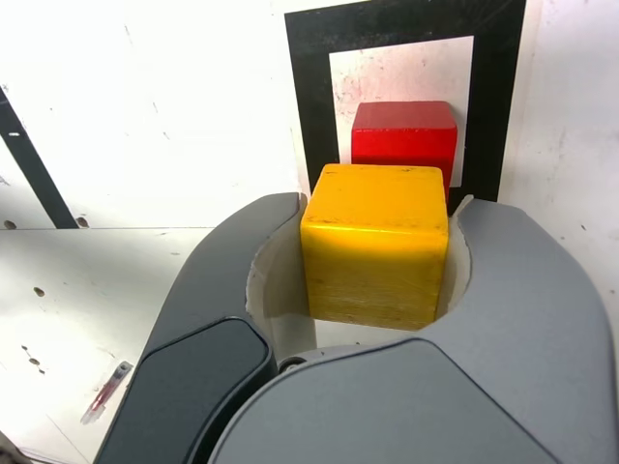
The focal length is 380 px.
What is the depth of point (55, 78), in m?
0.203
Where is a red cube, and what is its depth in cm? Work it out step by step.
Location: (404, 139)
Endpoints: (351, 131), (456, 150)
Size in the image = sqrt((456 - 351)**2 + (150 - 131)**2) = 107 px
Real size ~ 4.0 cm
Depth = focal length * real size / size in the image = 380 * 4.0 / 107 = 14.2 cm
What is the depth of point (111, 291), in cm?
29.4
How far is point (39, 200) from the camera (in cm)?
25.6
